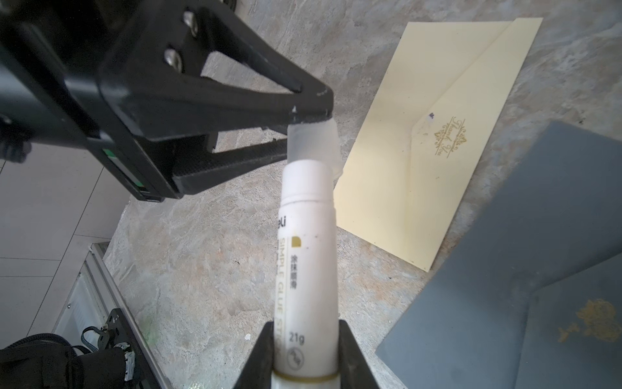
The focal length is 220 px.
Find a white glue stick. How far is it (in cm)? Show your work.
Location: (305, 300)
Edges: (276, 274), (337, 274)
Size in pixels = 337 - 276 = 61 px
Physical size: about 2.2 cm
Depth = focal length * physical size / size in pixels = 220 * 2.2 / 61 = 7.9 cm
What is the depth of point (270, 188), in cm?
29.0
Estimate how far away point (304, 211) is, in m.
0.082
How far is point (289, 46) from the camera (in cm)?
33.1
